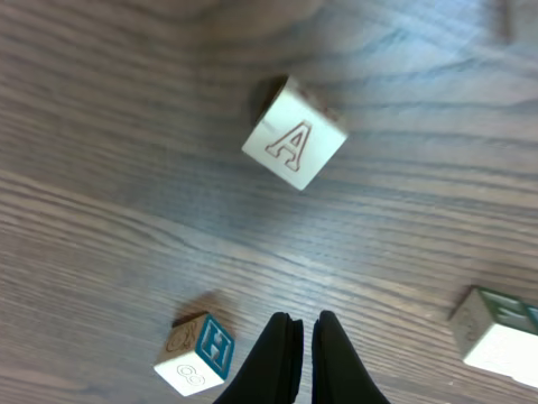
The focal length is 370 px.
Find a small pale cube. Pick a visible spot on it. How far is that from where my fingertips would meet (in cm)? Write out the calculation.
Where the fingertips would meet: at (288, 331), depth ≈ 9.5 cm
Small pale cube: at (193, 365), depth ≈ 20.2 cm
Ahead = object depth − fingertip depth = 20.2 − 9.5 = 10.7 cm
Right of the fingertips ≈ -5.4 cm
Down from the fingertips ≈ 5.7 cm
Total distance = √(ahead² + right² + down²) = √(10.7² + (-5.4)² + 5.7²) = 13.3 cm
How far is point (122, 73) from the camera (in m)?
0.159
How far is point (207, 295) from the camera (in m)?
0.217
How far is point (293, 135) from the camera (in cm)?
14.1
